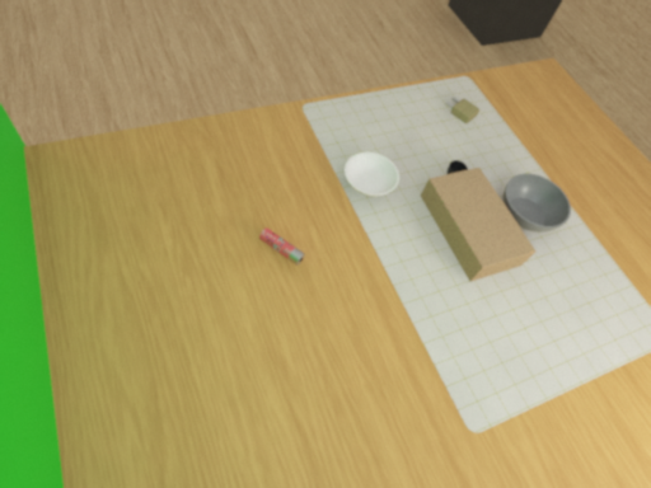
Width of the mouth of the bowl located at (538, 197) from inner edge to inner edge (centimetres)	10.4
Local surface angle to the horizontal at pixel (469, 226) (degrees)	0
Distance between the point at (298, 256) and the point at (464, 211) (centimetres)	26.9
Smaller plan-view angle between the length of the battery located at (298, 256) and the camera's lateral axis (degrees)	35
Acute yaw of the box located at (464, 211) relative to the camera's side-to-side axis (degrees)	69
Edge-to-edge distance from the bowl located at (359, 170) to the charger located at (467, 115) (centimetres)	21.1
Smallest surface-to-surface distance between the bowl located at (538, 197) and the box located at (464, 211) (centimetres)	0.9
